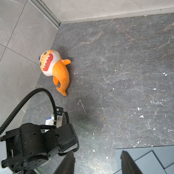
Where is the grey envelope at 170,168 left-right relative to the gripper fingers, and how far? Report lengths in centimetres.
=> The side-to-side move that centers the gripper on the grey envelope at 170,168 is 18.1 cm right.
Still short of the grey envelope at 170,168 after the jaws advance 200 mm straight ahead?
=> nope
